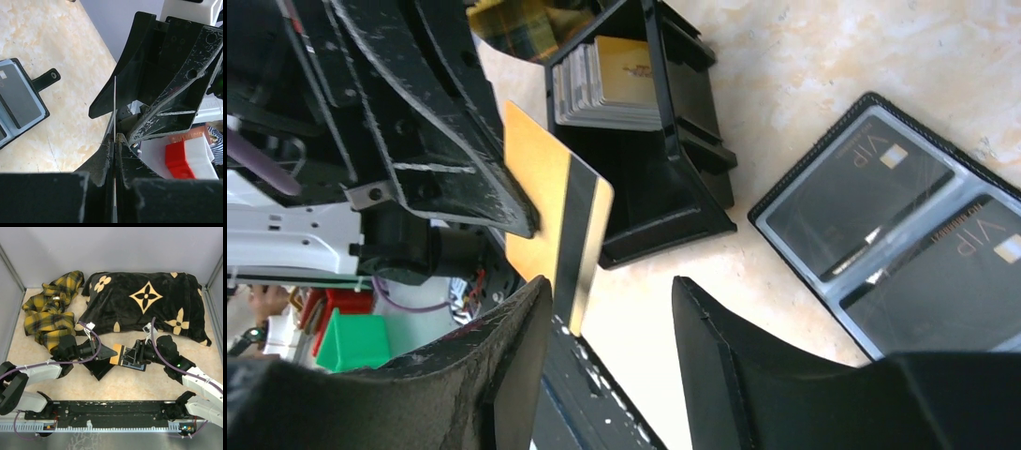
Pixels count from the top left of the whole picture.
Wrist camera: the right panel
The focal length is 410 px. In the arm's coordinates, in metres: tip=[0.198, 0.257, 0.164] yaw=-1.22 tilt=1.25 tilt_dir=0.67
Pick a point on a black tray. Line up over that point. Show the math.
Black tray: at (696, 191)
Spot straight below the gripper: (613, 282)
Offset right in the picture ≈ -0.022 m (measured in the arm's xy plane; from this camera angle, the point appears right of the landing spot)
Offset up in the picture ≈ 0.065 m
Picture right, in the arm's axes = (cos(yaw), sin(yaw)) = (cos(-1.22), sin(-1.22)) = (0.344, -0.939)
Picture up, in the arm's axes = (-sin(yaw), cos(yaw)) = (0.939, 0.344)
Move = offset right * picture right + offset up * picture up = -0.022 * (0.344, -0.939) + 0.065 * (0.939, 0.344) = (0.053, 0.043) m
Target = tip + move = (0.198, 0.257) + (0.053, 0.043) = (0.251, 0.300) m
Distance to move = sqrt(0.053^2 + 0.043^2) = 0.068 m
Lined up to begin with (within 0.02 m)? 0.068 >= 0.02, so no
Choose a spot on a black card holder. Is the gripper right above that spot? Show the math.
Black card holder: at (897, 220)
Spot straight below the gripper: (613, 282)
Offset right in the picture ≈ 0.071 m
Offset up in the picture ≈ 0.040 m
Picture right, in the arm's axes = (cos(yaw), sin(yaw)) = (cos(-1.22), sin(-1.22)) = (0.344, -0.939)
Picture up, in the arm's axes = (-sin(yaw), cos(yaw)) = (0.939, 0.344)
Move = offset right * picture right + offset up * picture up = 0.071 * (0.344, -0.939) + 0.040 * (0.939, 0.344) = (0.062, -0.053) m
Target = tip + move = (0.198, 0.257) + (0.062, -0.053) = (0.260, 0.204) m
Distance to move = sqrt(0.062^2 + (-0.053)^2) = 0.082 m
Lined up (within 0.02 m)? 0.082 >= 0.02, so no
